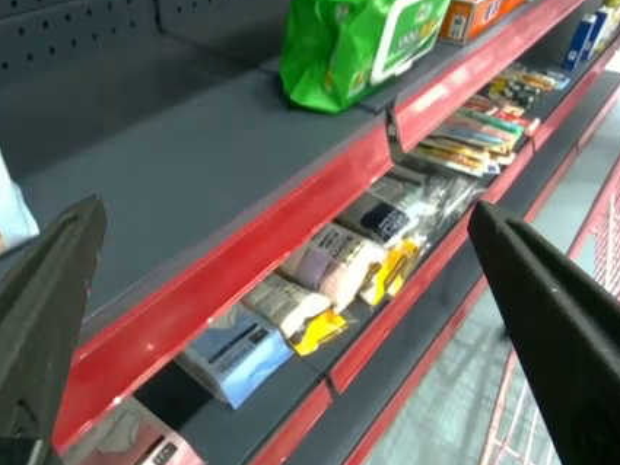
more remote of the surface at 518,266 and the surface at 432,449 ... the surface at 432,449
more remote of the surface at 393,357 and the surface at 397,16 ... the surface at 393,357
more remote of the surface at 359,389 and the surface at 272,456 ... the surface at 359,389
